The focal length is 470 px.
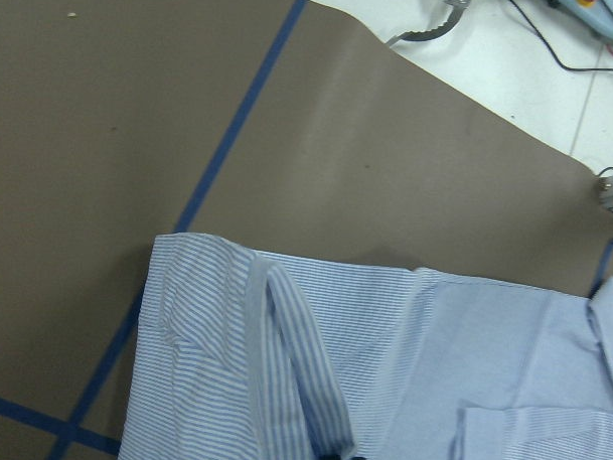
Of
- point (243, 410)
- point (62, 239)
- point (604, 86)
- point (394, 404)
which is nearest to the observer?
point (243, 410)

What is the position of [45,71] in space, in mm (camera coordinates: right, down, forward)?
(-197, -119, 354)

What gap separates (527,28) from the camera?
636 millimetres

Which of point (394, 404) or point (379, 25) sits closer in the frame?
point (394, 404)

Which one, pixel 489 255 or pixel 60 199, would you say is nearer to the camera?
pixel 60 199

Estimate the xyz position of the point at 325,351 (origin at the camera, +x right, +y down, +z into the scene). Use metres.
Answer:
(0.007, 0.046, 0.176)

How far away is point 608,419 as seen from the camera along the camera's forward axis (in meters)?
0.457

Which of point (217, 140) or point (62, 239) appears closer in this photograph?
point (62, 239)

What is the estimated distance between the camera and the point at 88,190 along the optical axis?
1.152 ft

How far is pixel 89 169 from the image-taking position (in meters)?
0.353

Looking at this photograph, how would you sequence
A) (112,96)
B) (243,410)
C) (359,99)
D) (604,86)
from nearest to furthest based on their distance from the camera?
(243,410) → (112,96) → (359,99) → (604,86)

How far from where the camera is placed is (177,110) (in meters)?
0.379

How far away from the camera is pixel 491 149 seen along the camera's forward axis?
0.461 m

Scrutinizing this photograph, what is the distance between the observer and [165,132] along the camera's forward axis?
14.71 inches

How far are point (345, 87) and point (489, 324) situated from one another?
25.6 cm

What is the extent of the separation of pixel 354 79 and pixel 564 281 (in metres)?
0.288

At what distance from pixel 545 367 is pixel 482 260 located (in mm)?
120

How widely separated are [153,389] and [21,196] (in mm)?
169

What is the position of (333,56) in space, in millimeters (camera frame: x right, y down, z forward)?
(25, -157, 426)

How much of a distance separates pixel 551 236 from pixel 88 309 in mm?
427

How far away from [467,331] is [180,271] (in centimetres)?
27.4

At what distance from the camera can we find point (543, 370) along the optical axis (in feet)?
1.454

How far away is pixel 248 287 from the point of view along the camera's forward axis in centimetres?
18.7
